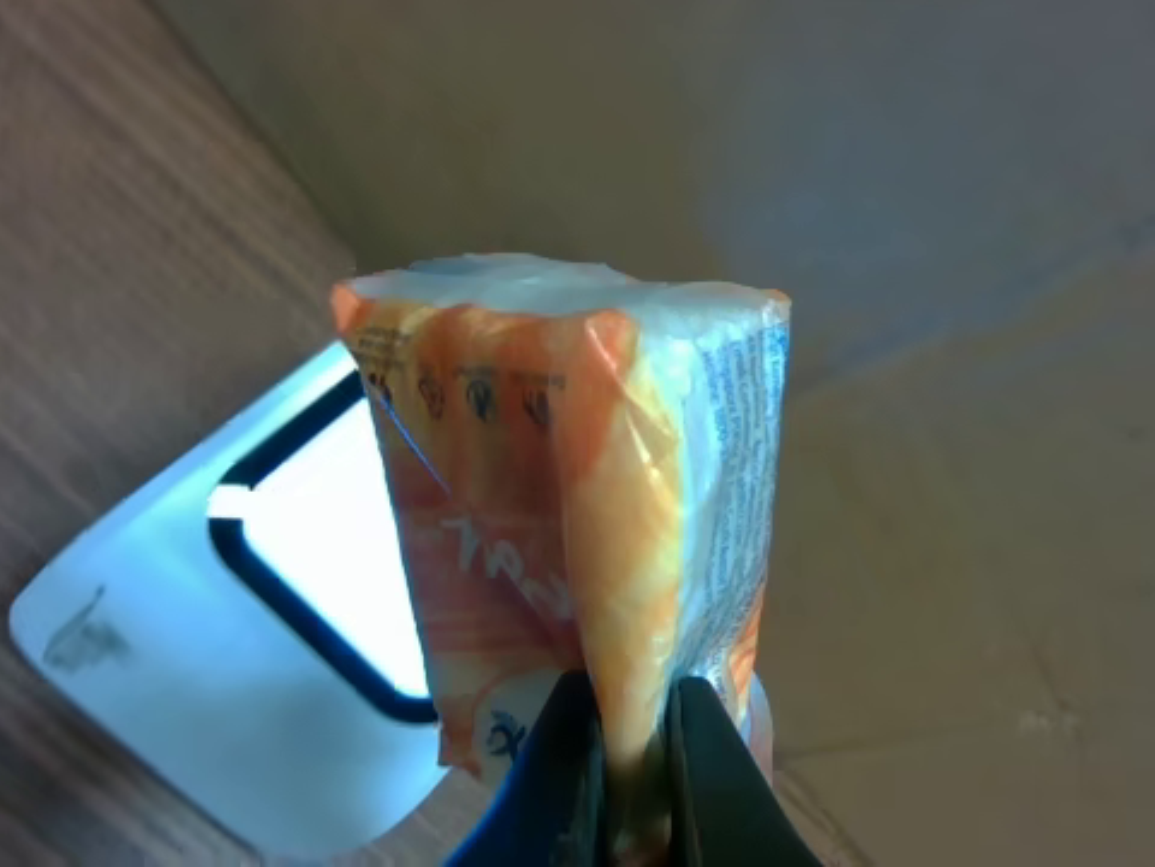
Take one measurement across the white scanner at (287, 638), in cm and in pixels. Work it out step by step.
Real span ≈ 8.8 cm
Edges: (162, 473), (416, 807)
Apparent span = √((416 − 162)² + (807 − 473)²) = 420 px
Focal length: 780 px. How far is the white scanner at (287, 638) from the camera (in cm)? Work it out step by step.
Depth = focal length × real span / apparent span = 780 × 8.8 / 420 = 16.3 cm
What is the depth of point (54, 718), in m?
0.177
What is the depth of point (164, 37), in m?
0.258
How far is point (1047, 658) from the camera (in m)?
0.247
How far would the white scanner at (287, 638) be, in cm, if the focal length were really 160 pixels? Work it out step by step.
Depth = focal length × real span / apparent span = 160 × 8.8 / 420 = 3.4 cm
